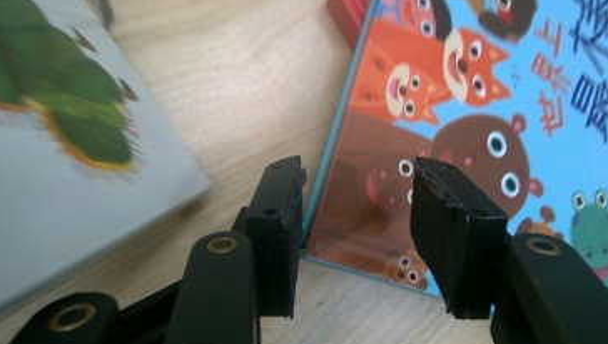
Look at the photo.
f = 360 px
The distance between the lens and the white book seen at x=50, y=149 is 5.9 cm.
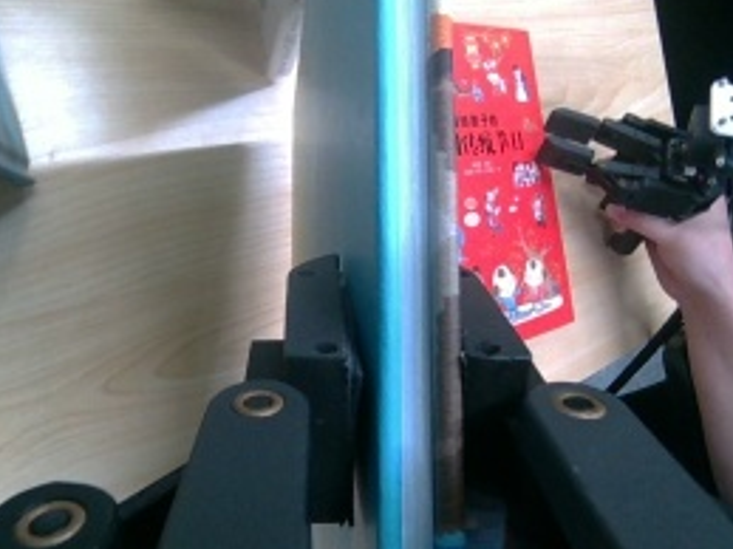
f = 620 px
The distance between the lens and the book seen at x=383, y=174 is 8.2 cm.
